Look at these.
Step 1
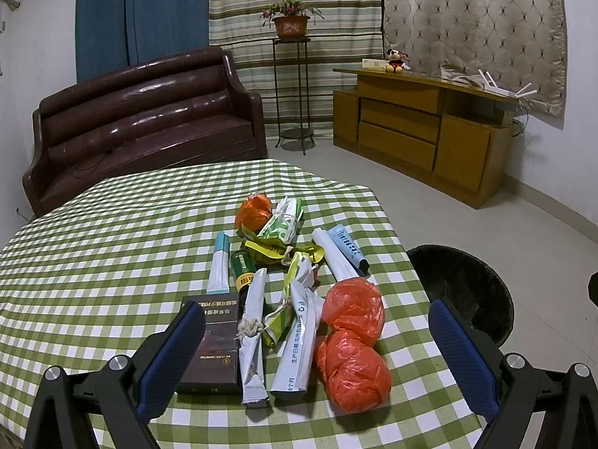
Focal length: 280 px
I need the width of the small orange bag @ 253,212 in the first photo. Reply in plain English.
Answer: My estimate is 1.5 inches.
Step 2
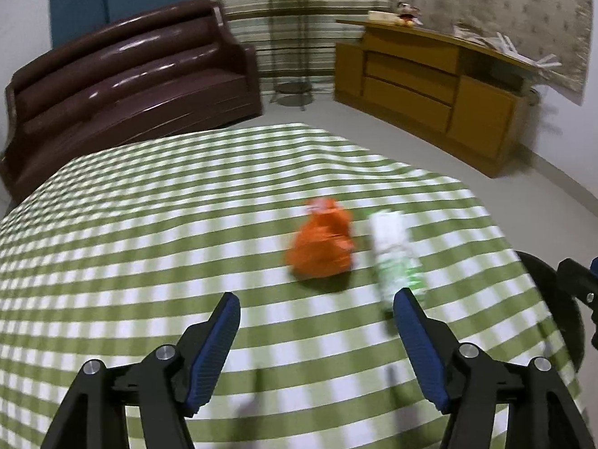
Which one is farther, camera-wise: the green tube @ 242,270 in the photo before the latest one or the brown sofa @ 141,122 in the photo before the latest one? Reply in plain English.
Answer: Farther: the brown sofa
